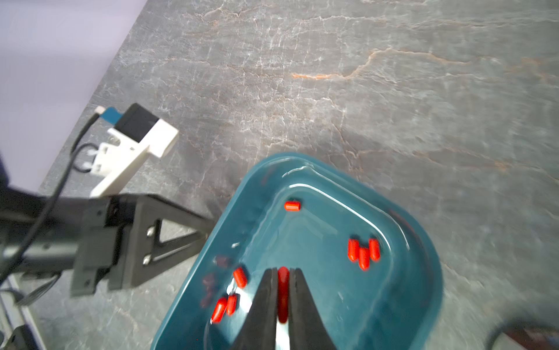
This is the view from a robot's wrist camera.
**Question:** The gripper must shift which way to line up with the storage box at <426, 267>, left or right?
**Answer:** Right.

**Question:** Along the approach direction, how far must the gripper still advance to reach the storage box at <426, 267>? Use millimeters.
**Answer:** 31 millimeters.

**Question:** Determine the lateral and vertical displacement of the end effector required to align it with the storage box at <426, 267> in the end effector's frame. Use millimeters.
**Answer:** Shift 99 millimeters to the right and 27 millimeters down.

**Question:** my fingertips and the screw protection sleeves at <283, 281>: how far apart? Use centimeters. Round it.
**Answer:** 1 centimeter.

